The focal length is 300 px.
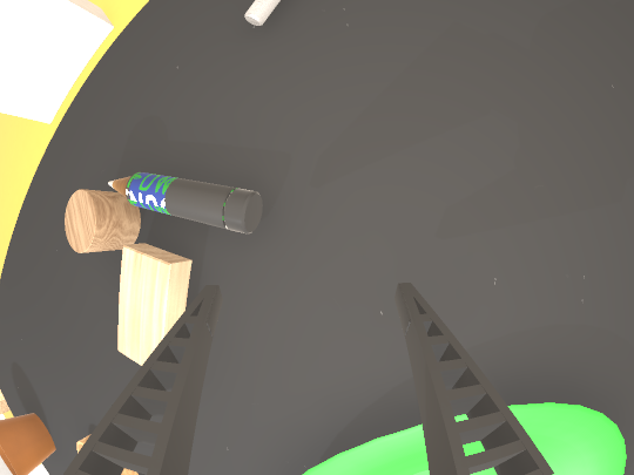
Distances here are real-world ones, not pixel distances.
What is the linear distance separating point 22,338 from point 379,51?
16.68 inches

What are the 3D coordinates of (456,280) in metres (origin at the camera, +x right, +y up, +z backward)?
(0.058, -0.018, -0.117)

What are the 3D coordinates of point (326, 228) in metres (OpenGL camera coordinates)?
(0.004, 0.004, -0.129)

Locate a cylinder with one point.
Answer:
[100,221]

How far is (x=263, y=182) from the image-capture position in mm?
135

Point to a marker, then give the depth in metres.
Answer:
[194,201], 0.123 metres

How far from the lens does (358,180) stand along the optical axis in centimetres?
12.5

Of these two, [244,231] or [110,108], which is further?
[110,108]

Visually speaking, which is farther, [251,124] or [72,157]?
[72,157]

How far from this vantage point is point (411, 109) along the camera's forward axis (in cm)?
11.9

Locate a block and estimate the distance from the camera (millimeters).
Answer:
(149, 298), 132 millimeters

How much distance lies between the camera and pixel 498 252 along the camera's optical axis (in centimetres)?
11.3

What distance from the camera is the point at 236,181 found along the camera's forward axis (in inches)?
5.46

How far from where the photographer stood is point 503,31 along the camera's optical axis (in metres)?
0.105

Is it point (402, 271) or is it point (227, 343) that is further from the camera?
point (227, 343)

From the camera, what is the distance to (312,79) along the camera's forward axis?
128 millimetres

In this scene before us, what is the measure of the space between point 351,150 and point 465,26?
88 mm

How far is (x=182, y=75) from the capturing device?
0.145 meters

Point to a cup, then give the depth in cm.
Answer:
(31, 439), 19.0 cm

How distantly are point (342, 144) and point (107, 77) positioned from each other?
18.3cm

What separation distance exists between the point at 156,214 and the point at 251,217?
0.066 meters
